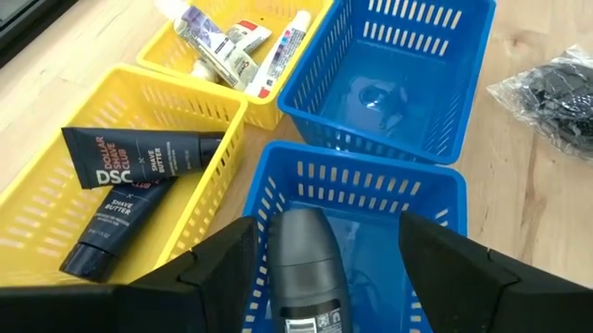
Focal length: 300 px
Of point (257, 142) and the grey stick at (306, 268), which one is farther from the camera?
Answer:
point (257, 142)
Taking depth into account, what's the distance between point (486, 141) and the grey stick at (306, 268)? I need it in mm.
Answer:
177mm
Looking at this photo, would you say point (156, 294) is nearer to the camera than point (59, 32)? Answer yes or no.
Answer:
yes
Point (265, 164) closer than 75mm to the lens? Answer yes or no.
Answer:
no
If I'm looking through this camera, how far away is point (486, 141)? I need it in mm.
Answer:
231mm
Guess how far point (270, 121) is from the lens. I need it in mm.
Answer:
223mm
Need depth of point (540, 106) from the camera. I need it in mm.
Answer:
233mm
